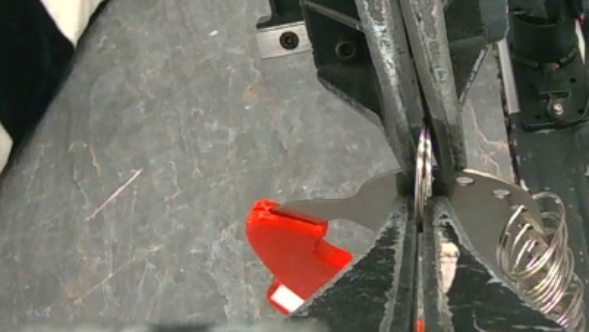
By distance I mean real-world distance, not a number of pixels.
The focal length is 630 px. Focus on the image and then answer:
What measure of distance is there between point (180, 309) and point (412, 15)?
0.481m

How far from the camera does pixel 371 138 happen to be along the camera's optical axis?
24.25 inches

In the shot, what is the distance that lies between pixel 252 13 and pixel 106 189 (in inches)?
10.57

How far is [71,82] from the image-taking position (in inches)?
31.72

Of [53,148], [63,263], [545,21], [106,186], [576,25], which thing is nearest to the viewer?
[545,21]

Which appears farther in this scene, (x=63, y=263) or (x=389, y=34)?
(x=63, y=263)

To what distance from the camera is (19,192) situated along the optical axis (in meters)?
0.715

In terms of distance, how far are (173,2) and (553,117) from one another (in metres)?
0.521

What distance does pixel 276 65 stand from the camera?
0.721m

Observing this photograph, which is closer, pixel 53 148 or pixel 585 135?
pixel 585 135

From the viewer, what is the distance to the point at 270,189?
0.617 metres

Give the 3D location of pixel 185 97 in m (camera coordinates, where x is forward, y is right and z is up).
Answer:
(0.732, -0.115, 0.077)

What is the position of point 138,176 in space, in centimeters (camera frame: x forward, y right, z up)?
(68.0, -15.1, -0.9)

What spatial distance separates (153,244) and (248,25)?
0.296 meters

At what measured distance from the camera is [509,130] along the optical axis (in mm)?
570

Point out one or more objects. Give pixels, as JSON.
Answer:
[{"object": "keyring", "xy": [536, 250]}]

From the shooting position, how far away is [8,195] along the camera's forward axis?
2.357ft

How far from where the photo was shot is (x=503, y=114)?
583 millimetres
